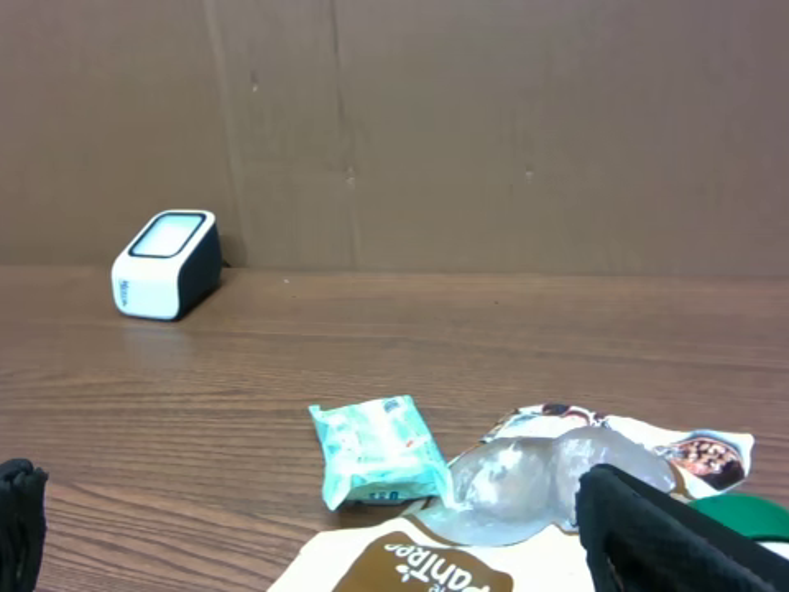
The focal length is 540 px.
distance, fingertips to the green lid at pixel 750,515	22 centimetres
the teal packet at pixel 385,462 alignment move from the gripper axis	3 centimetres to the right, then 14 centimetres down
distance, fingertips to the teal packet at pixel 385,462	22 centimetres
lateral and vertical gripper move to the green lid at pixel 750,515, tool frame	18 centimetres to the right, then 10 centimetres down
